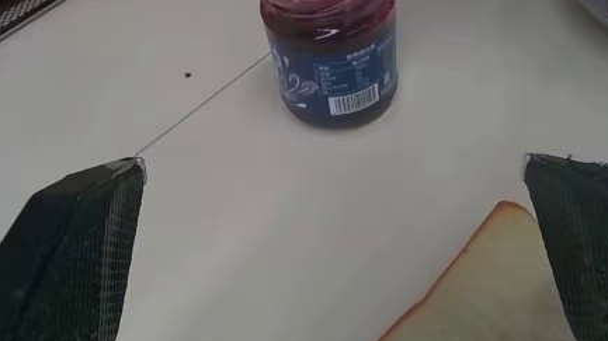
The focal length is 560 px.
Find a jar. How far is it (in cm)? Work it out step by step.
Pixel: (333, 39)
Edge pixels: (266, 28), (395, 22)
Size in the image = sqrt((395 - 266)^2 + (28 - 22)^2) = 129 px
Physical size ≈ 5.5 cm
Depth = focal length * physical size / size in the image = 560 * 5.5 / 129 = 23.9 cm
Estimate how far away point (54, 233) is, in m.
0.068
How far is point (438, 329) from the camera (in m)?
0.185
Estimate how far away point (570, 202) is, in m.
0.085
